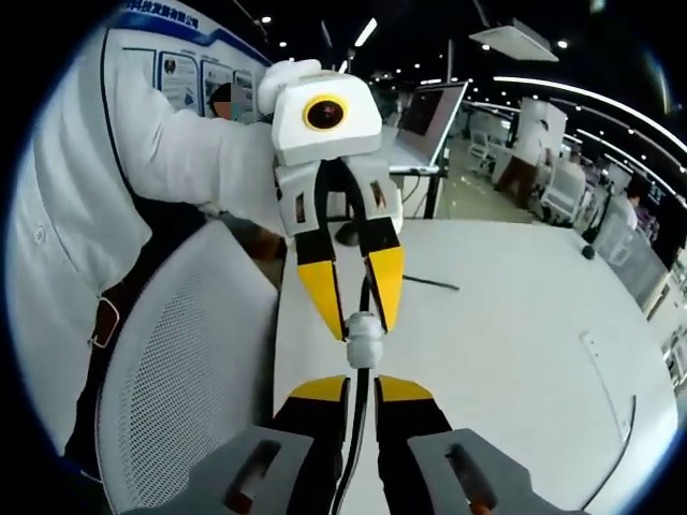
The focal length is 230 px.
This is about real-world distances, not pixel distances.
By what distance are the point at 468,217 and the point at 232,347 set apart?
8.375ft

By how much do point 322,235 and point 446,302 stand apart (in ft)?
0.97

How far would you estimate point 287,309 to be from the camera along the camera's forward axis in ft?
1.13

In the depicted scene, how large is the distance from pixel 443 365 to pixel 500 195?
11.989ft

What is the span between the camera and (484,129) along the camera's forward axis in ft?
11.79

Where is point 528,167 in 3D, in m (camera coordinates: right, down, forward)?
(2.486, -1.413, 2.281)

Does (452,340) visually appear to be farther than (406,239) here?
No

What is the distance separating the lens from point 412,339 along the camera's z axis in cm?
31.0

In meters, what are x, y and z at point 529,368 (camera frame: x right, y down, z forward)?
(0.279, 0.159, 0.253)

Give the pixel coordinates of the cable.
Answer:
(356,430)

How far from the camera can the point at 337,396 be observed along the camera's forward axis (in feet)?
0.26

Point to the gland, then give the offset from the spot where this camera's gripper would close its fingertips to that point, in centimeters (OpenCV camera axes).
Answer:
[364, 325], offset (0.2, -3.1, -0.6)

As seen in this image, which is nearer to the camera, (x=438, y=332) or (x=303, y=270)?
(x=303, y=270)

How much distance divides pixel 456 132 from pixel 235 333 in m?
5.54

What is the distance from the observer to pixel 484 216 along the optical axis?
2.30 metres

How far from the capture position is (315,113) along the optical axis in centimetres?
11.3

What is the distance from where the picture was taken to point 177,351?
0.18 m

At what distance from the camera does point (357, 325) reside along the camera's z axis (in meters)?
0.12
